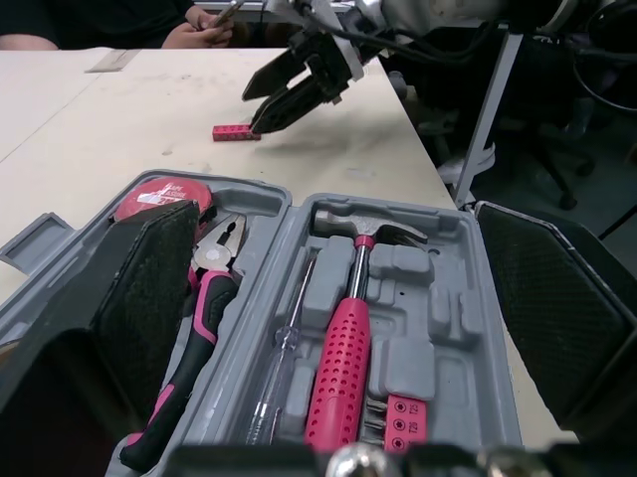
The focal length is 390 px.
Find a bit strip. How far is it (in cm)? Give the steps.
Pixel: (397, 423)
Endpoints: (364, 420), (426, 426)
Apparent size = sqrt((426 - 364)^2 + (426 - 420)^2) = 62 px
True size: about 2.5 cm
Distance from the camera = focal length * true size / apparent size = 390 * 2.5 / 62 = 15.7 cm
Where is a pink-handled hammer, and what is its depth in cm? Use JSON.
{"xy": [344, 369], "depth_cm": 17.0}
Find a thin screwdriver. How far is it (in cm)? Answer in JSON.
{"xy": [284, 358], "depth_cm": 18.5}
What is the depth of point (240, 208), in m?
0.275
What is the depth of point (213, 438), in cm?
14.4
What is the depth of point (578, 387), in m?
0.063
